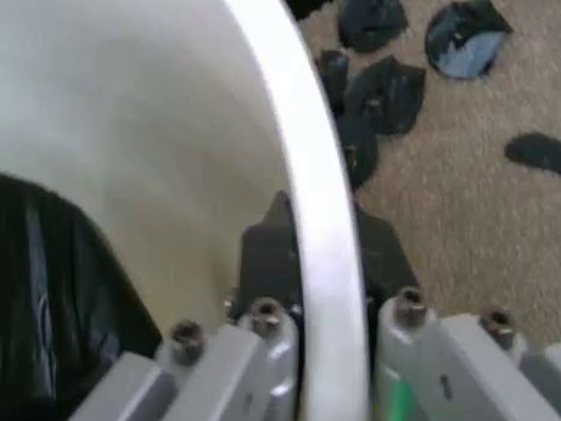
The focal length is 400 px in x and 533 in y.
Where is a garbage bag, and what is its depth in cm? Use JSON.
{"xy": [467, 32], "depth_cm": 36.0}
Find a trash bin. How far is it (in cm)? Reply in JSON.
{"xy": [113, 62], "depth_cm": 17.2}
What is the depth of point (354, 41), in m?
0.410
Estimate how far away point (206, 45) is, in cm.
14.3
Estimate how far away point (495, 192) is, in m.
0.325
